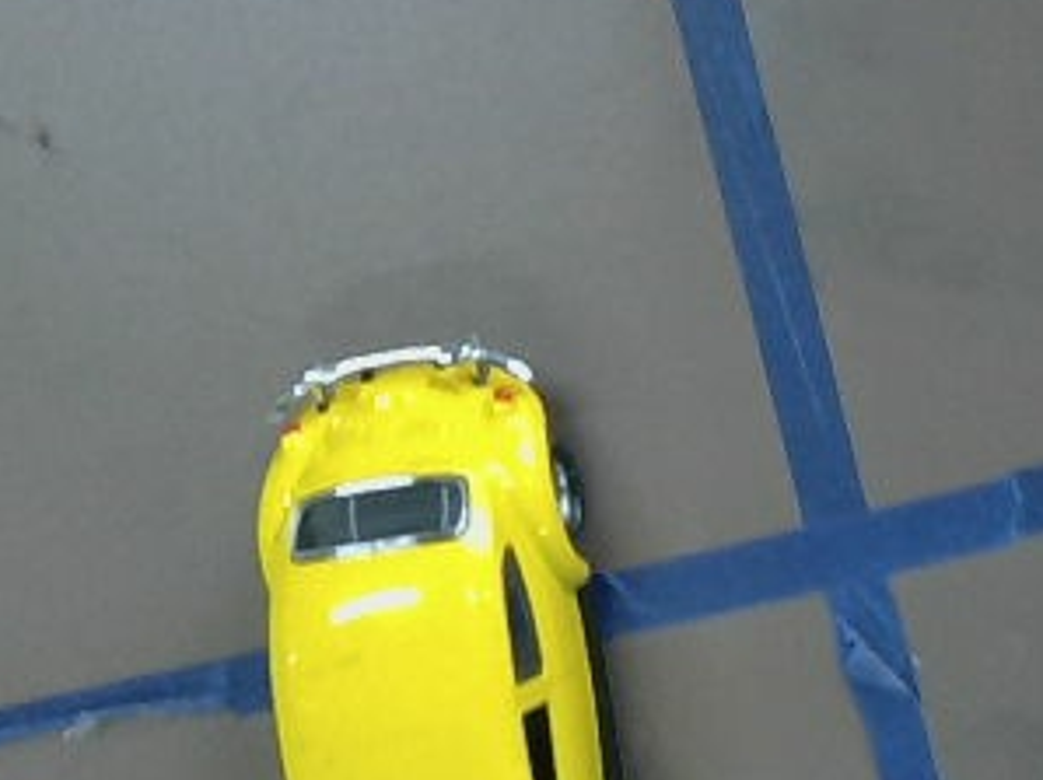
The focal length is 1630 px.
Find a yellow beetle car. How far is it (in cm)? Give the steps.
Position in the image: (435, 659)
Opposite edges: (280, 749), (604, 693)
Size in the image = √((604 - 280)² + (749 - 693)²) = 329 px
True size ≈ 4.9 cm
Distance = focal length × true size / size in the image = 1630 × 4.9 / 329 = 24.3 cm
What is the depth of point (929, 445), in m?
0.246
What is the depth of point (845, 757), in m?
0.252
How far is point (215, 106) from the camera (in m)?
0.261
